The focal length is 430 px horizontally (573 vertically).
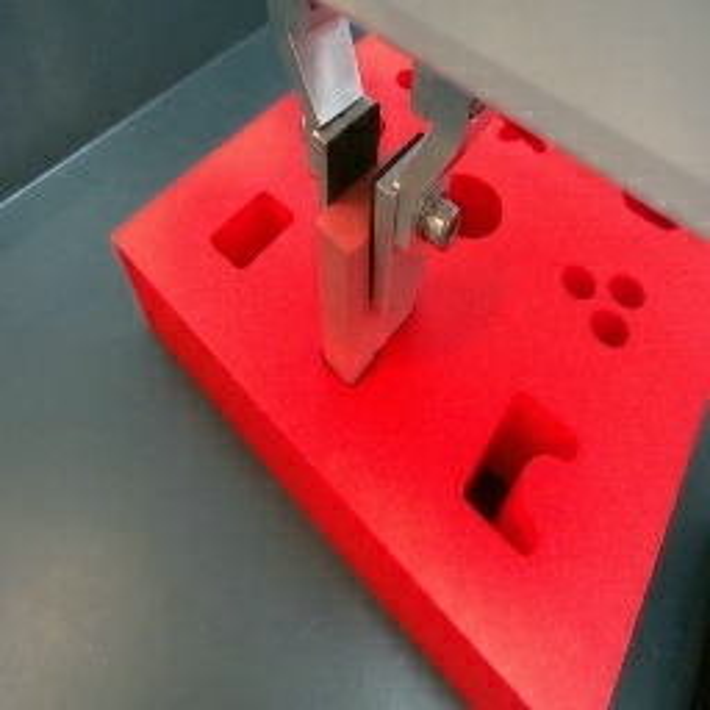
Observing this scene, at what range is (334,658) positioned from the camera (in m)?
0.163

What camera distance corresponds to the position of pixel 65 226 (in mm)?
269

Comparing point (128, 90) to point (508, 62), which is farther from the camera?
point (128, 90)

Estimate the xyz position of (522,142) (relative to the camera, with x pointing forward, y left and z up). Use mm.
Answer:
(226, -93, 84)

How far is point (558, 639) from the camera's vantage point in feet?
0.404

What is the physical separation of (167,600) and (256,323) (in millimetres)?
91

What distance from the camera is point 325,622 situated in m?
0.169

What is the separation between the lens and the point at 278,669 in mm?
161

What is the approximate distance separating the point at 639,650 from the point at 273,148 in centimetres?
23.1

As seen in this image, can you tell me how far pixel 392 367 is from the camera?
16.4cm

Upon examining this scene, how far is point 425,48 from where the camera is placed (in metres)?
0.079

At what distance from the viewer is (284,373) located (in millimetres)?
163

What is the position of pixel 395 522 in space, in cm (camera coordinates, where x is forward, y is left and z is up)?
(13.8, -1.5, -4.0)

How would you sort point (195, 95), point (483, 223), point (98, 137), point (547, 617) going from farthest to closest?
point (195, 95), point (98, 137), point (483, 223), point (547, 617)

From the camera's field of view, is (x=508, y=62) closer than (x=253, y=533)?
Yes

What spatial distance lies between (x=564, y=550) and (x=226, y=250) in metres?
0.166

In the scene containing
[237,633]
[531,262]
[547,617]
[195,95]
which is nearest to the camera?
[547,617]

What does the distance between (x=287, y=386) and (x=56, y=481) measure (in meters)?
0.119

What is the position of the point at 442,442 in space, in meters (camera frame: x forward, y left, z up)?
(0.150, -0.033, -0.023)

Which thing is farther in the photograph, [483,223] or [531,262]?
[483,223]

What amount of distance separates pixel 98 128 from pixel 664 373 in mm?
355

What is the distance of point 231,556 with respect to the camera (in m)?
0.180

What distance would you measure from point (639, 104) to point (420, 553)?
105 mm
